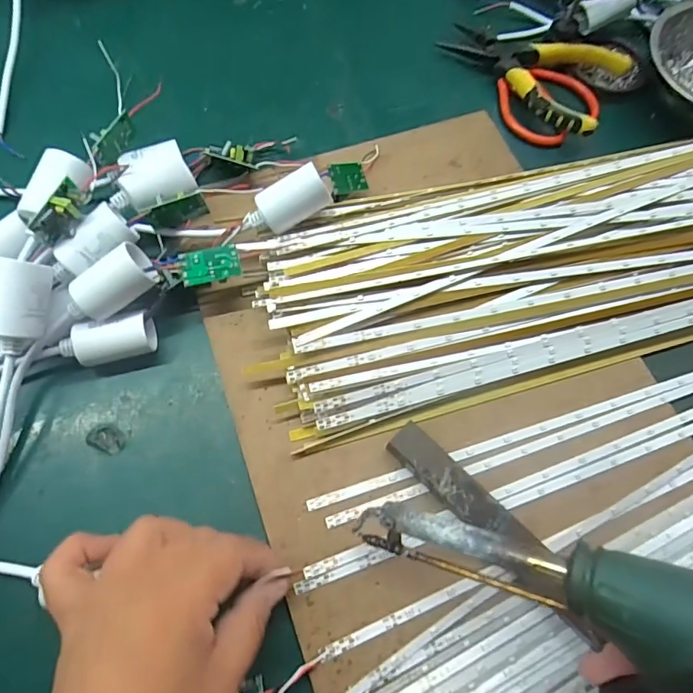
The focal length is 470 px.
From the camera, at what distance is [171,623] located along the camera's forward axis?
182 millimetres

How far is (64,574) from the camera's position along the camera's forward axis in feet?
0.70

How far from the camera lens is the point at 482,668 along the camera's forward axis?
0.803ft

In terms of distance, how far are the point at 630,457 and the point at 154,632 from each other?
0.895 ft

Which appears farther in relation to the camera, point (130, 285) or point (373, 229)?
point (373, 229)

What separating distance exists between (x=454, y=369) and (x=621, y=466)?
11.8cm

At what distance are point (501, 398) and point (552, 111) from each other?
0.23 metres

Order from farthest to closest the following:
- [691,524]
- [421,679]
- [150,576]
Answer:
[691,524] > [421,679] > [150,576]

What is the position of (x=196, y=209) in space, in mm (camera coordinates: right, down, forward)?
(-96, -87, 300)

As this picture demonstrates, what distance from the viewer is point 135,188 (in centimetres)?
29.5

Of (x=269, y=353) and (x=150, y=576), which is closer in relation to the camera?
(x=150, y=576)

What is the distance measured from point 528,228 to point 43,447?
33.1 cm

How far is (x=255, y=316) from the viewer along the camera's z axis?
1.028 ft

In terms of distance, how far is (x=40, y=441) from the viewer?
28.2 cm

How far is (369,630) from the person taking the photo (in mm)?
251

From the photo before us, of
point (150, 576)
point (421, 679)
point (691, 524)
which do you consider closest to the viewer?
point (150, 576)

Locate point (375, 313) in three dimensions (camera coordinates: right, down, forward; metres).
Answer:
(0.017, -0.020, 0.284)

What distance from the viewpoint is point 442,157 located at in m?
0.37

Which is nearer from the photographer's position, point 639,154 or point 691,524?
point 691,524

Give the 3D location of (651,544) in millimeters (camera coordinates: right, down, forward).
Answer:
(175, 114, 269)

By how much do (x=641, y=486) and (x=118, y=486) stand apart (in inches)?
12.16

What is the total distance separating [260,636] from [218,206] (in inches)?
10.89

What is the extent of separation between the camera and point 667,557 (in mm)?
266
